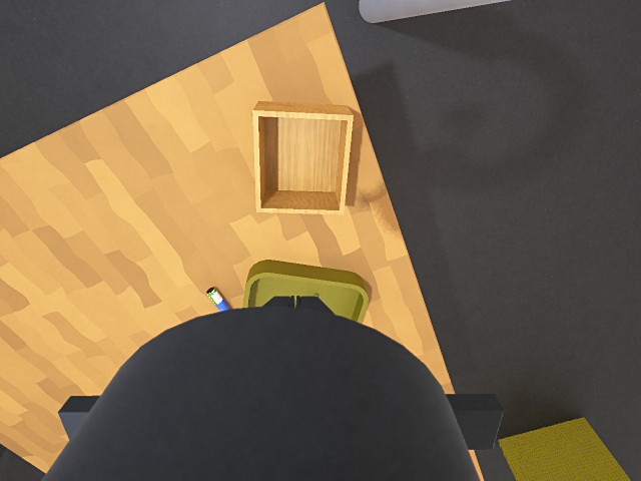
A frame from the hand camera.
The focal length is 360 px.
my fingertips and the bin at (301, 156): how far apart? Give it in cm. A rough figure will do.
About 32 cm from the bin at (301, 156).

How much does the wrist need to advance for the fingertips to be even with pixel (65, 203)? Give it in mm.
Close to 311 mm.

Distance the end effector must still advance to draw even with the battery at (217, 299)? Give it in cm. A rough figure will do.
Roughly 32 cm.

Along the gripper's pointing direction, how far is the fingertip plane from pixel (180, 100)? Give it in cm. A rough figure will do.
31 cm in the pointing direction.

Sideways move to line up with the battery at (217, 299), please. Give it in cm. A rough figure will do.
It's 14 cm to the left.

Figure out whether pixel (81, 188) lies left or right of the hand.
Left for pixel (81, 188).

